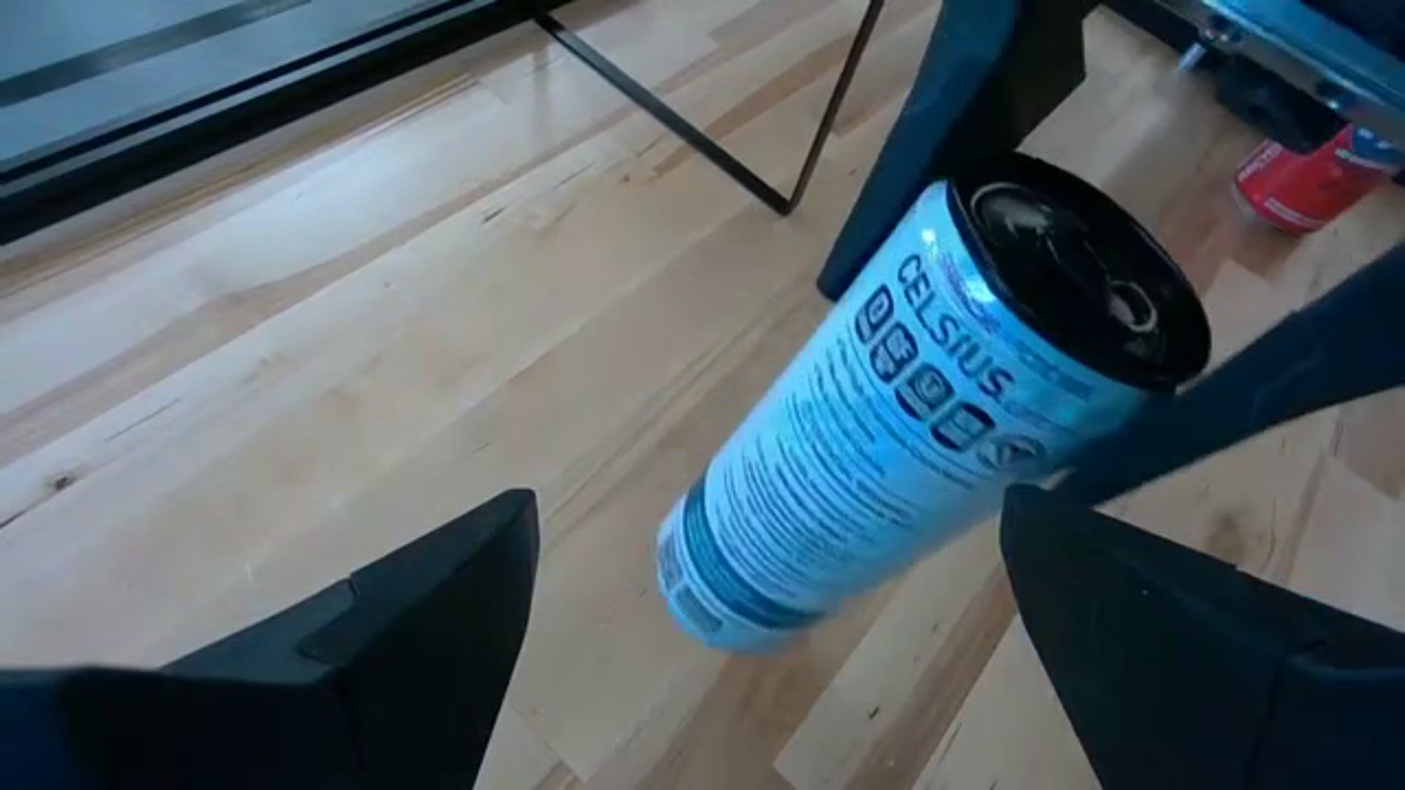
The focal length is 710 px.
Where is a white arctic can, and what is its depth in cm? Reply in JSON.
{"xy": [993, 347], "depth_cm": 10.9}
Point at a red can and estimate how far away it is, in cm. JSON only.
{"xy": [1296, 187], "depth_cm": 44.6}
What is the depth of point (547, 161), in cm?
37.1
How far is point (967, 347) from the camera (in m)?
0.11
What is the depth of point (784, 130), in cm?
42.0
